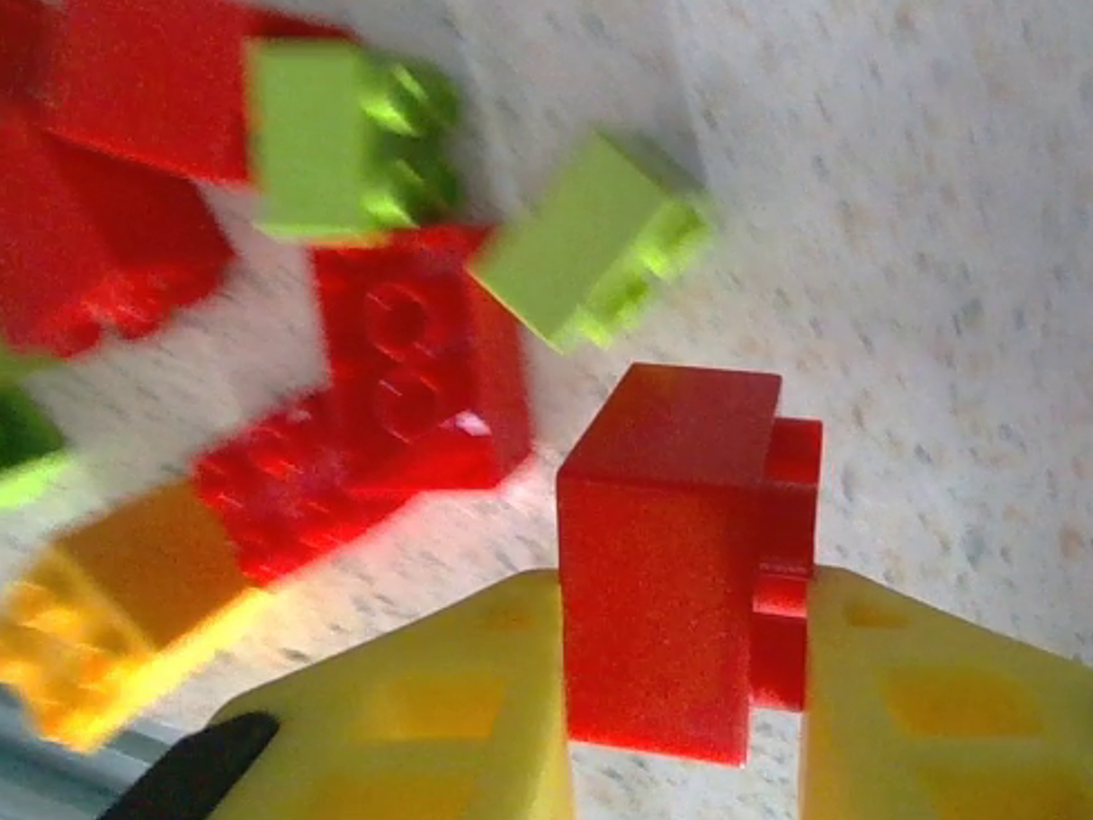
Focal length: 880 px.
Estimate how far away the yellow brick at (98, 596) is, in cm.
17.0
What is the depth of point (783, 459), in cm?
9.3
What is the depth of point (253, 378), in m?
0.19
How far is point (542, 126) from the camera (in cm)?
16.9
